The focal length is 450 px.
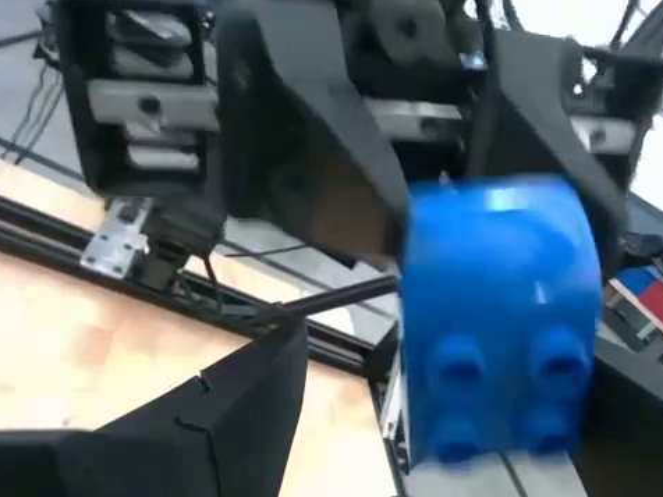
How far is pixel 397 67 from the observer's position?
141mm

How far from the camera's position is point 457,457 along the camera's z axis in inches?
3.05

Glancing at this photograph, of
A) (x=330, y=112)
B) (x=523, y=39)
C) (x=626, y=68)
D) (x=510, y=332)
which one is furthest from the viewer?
(x=626, y=68)

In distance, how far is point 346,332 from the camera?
2.560ft

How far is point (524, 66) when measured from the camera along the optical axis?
0.393ft

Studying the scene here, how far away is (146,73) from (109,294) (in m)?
0.492

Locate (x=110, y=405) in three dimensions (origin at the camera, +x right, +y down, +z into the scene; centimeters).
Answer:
(-21.2, 15.2, 45.5)

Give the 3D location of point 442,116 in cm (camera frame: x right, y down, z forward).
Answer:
(3.6, -4.3, 14.5)

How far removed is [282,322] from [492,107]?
1.836 ft

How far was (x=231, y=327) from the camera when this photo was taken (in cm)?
63.3

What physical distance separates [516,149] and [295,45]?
0.060 m

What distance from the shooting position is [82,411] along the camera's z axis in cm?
43.5

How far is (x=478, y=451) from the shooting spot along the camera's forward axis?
0.253 feet

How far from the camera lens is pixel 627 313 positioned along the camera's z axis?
3.131m

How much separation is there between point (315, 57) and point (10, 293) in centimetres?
51.3

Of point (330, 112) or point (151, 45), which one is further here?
point (151, 45)

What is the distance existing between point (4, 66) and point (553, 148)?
326.6cm

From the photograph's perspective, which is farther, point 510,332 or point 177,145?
point 177,145

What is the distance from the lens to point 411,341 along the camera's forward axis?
7.4 cm

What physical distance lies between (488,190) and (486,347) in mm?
28

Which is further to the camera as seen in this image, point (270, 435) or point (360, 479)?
point (360, 479)

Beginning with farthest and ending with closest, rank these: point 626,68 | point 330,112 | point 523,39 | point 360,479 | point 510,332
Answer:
point 360,479 → point 626,68 → point 523,39 → point 330,112 → point 510,332

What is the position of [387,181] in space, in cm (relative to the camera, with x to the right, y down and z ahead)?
(1.0, -1.2, 8.2)
